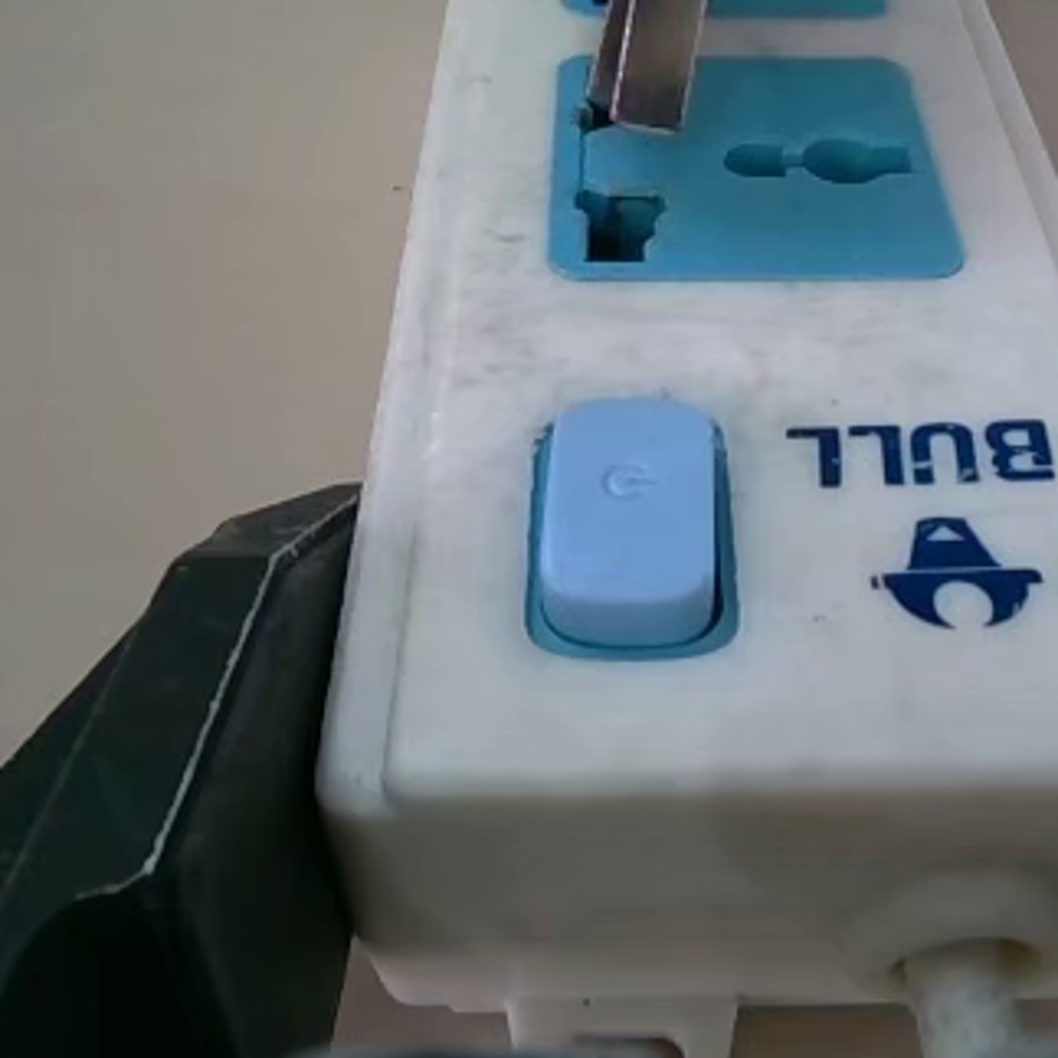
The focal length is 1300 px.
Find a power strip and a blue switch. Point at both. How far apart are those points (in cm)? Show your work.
Power strip: at (794, 650), depth: about 7.7 cm
Blue switch: at (627, 525), depth: about 7.9 cm
Gap across the image: about 1.2 cm
Depth gap = 7.9 - 7.7 = 0.2 cm
Total distance = sqrt(gap across the image^2 + depth gap^2) = sqrt(1.2^2 + 0.2^2) = 1.2 cm
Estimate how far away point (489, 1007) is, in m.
0.09
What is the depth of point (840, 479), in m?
0.09
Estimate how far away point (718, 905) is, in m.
0.08
